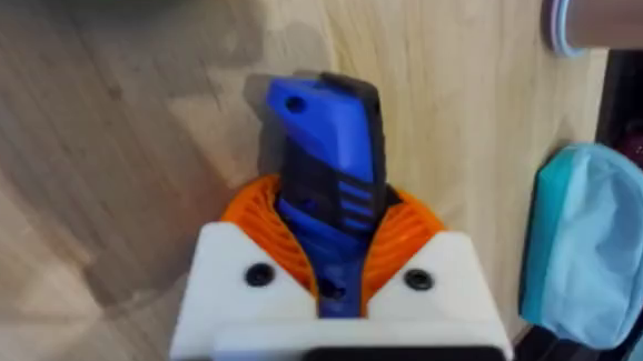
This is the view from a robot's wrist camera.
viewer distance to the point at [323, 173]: 7 in
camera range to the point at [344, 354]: 4 in
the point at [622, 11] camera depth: 10 in
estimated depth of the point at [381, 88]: 8 in
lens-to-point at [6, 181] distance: 5 in
